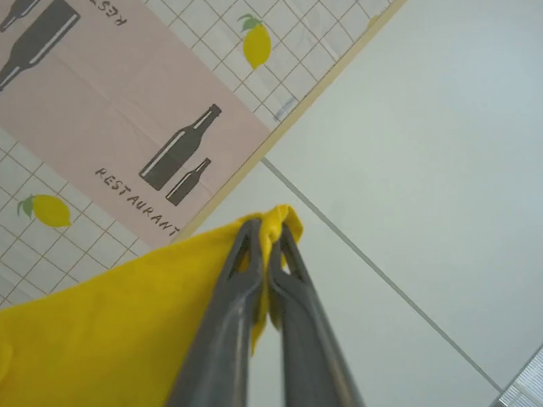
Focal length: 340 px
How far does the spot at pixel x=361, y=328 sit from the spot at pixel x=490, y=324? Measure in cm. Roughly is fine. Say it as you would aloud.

forty-three centimetres

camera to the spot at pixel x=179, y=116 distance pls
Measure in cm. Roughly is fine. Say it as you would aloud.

fifty-five centimetres

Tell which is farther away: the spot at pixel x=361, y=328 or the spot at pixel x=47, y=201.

the spot at pixel x=361, y=328

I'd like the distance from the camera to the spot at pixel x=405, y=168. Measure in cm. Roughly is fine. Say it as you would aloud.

eighty-six centimetres

